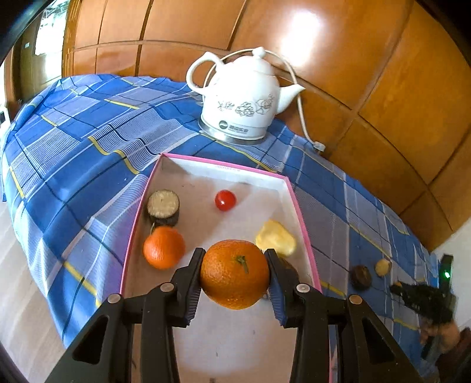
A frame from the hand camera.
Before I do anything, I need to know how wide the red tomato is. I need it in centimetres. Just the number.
2.5

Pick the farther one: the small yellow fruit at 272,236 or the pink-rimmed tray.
small yellow fruit

